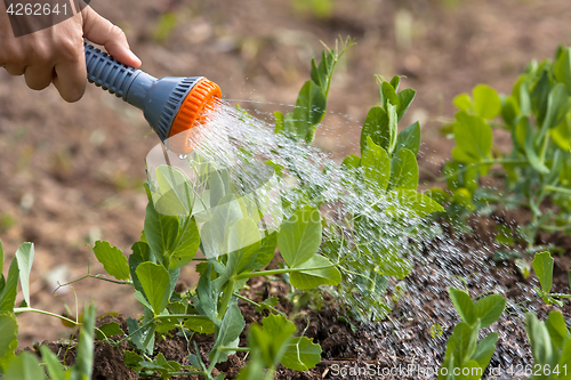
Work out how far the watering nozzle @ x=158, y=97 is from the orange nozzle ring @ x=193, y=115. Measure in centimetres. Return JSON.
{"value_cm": 4.1}
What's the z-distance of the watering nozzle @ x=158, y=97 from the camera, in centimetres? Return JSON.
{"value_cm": 68.2}
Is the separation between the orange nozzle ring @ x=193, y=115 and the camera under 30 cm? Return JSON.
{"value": false}
